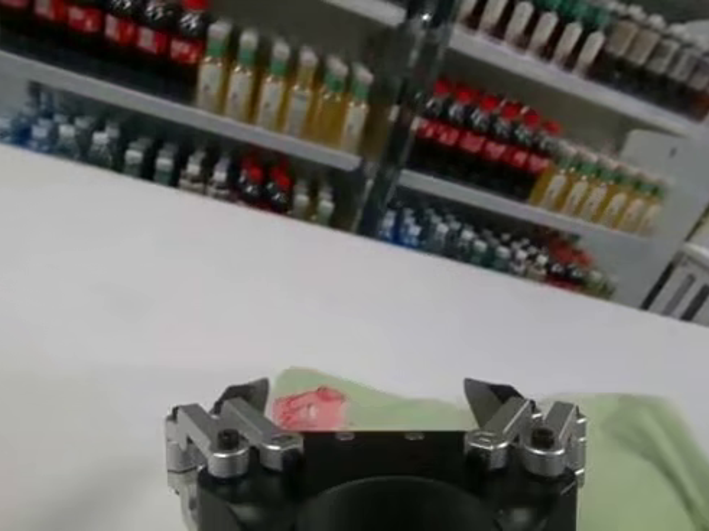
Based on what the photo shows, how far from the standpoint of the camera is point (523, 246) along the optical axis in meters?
1.555

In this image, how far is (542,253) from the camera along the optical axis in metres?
1.541

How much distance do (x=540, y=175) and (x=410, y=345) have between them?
1133mm

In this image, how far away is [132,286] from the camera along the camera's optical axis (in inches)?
13.52

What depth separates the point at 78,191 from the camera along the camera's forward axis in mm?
436

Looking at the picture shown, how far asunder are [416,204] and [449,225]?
14.6 cm

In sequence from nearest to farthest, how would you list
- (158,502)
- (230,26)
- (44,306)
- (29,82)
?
(158,502) → (44,306) → (230,26) → (29,82)

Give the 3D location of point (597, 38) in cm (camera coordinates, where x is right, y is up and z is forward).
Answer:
(62.4, 58.4, 124.4)

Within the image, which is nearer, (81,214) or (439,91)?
(81,214)

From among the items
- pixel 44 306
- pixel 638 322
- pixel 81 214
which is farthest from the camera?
pixel 638 322

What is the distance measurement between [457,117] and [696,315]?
2.043 meters

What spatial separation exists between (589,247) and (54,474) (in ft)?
6.022

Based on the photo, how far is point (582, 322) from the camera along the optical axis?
1.894 ft

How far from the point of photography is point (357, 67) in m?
1.245

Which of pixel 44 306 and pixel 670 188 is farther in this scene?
pixel 670 188

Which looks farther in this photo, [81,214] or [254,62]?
[254,62]

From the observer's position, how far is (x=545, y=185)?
4.541 ft

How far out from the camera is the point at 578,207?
1.427 m

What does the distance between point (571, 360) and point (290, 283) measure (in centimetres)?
29.1

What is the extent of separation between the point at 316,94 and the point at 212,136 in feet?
1.229

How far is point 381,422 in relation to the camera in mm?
310

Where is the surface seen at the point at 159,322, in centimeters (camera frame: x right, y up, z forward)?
(-13.3, -3.9, 32.0)

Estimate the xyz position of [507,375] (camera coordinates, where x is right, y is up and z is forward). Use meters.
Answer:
(0.133, -0.096, 0.416)
